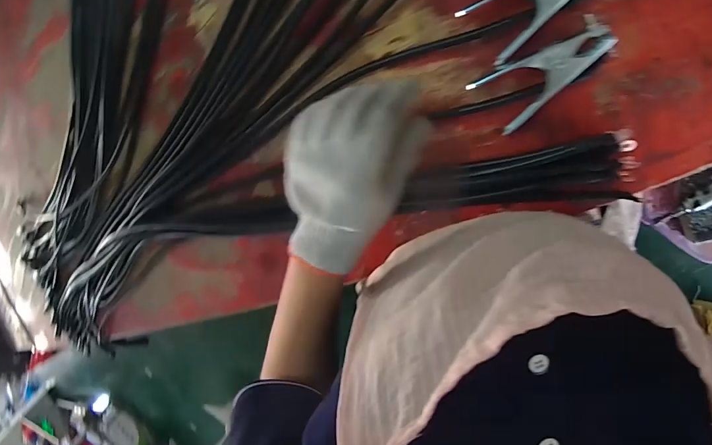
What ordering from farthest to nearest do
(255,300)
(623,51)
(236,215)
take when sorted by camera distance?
1. (255,300)
2. (236,215)
3. (623,51)

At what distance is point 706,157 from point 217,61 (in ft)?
1.76

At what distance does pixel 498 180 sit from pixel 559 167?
5.9 centimetres

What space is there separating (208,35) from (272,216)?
23.1 centimetres

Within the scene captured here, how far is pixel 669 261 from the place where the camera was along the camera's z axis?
1080 millimetres

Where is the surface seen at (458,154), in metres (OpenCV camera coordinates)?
(0.097, -0.065, 0.375)

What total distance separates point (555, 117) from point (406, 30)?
0.533ft

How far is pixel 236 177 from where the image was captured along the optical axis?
1.567ft

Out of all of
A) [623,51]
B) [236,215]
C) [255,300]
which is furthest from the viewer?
[255,300]

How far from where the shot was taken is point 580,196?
0.35m

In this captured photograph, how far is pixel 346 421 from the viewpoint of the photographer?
194 mm

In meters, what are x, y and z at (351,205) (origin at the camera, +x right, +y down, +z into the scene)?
(-0.003, -0.013, 0.299)

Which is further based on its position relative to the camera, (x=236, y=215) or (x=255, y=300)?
(x=255, y=300)

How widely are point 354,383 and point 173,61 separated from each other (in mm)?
444

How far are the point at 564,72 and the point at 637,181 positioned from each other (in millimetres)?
135

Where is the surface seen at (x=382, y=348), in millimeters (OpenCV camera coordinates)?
(13, 71, 223)

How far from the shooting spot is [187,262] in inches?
22.81

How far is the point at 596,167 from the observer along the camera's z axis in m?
0.32

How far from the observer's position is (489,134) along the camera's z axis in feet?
1.19

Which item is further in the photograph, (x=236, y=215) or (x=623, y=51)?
(x=236, y=215)

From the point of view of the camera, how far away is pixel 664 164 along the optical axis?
312 mm

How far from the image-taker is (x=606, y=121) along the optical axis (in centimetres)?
31.8
